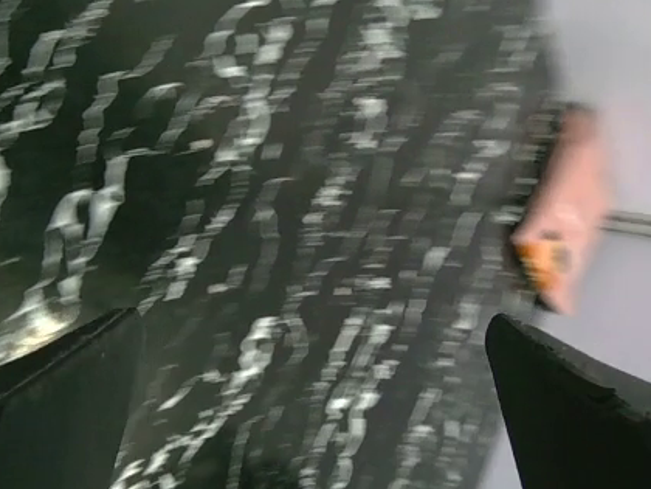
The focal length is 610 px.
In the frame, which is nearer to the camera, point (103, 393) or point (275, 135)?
point (103, 393)

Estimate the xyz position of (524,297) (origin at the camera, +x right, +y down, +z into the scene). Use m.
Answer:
(0.278, 0.074, 0.844)

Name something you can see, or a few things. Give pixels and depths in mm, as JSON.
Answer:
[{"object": "salmon t-shirt", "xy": [566, 222], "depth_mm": 820}]

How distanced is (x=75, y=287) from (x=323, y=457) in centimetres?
28.9

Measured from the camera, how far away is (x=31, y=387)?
9.5 cm

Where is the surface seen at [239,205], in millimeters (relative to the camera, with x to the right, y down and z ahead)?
(-54, -24, 382)

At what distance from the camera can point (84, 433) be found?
11.5 cm

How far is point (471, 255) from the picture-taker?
26.63 inches

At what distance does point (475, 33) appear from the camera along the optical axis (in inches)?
23.32

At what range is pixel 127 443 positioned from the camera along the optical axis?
344mm

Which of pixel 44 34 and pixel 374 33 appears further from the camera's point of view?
pixel 374 33

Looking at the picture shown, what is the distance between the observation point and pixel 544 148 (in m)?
0.803

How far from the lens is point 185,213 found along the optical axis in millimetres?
349

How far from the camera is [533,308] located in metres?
0.884

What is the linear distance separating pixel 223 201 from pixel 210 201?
11 millimetres

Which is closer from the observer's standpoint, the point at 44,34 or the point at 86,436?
the point at 86,436

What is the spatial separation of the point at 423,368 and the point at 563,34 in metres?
0.442

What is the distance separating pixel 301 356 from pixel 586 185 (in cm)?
58.2
